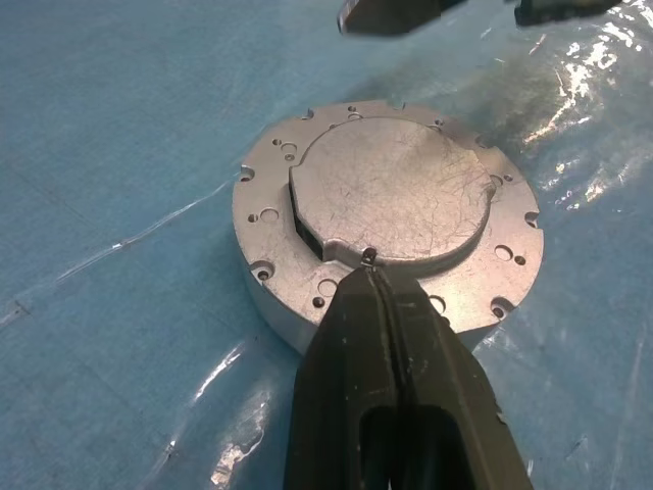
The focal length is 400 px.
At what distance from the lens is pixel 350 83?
0.21 meters

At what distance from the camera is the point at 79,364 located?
11.4cm

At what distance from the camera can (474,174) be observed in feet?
0.41

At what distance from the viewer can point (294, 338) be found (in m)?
0.11

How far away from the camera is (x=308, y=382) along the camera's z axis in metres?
0.07

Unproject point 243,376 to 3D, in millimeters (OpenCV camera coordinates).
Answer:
(-25, 37, 117)

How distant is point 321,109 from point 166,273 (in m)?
0.08

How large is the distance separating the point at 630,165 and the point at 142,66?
0.24 metres

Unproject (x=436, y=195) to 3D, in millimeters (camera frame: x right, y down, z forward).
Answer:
(31, -16, 118)

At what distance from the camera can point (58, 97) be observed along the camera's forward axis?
0.19m

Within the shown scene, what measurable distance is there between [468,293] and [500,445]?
5.5 cm

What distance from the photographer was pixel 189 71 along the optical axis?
0.21 meters

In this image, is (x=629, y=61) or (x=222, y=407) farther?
(x=629, y=61)

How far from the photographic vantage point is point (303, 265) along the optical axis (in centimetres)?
10.8

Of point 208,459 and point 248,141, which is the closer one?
point 208,459

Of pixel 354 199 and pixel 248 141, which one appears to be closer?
pixel 354 199

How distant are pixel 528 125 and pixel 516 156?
28 mm

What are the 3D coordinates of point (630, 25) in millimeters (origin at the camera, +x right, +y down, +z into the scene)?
(205, -155, 274)

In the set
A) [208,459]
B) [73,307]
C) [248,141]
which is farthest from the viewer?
[248,141]

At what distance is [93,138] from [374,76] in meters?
0.14

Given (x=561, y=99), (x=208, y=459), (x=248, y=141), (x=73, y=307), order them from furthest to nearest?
1. (x=561, y=99)
2. (x=248, y=141)
3. (x=73, y=307)
4. (x=208, y=459)

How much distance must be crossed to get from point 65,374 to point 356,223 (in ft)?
0.30

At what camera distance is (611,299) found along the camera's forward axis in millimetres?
140
